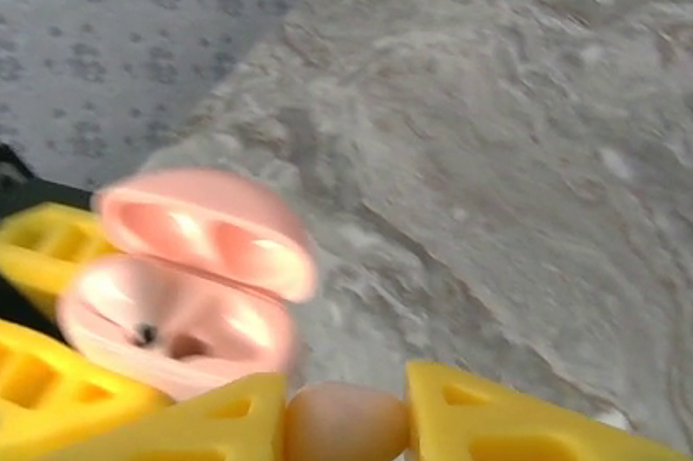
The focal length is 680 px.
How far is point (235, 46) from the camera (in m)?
0.841
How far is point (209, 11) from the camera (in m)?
0.803
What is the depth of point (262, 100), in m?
0.704
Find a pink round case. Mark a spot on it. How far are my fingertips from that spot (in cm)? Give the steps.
Where the fingertips would meet: at (346, 400), depth ~ 9.3 cm
Pink round case: at (183, 312), depth ~ 13.8 cm
Ahead = object depth - fingertip depth = 13.8 - 9.3 = 4.5 cm
Right of the fingertips ~ -3.3 cm
Down from the fingertips ~ -0.1 cm
Straight-line distance = sqrt(ahead**2 + right**2 + down**2) = sqrt(4.5**2 + (-3.3)**2 + (-0.1)**2) = 5.6 cm
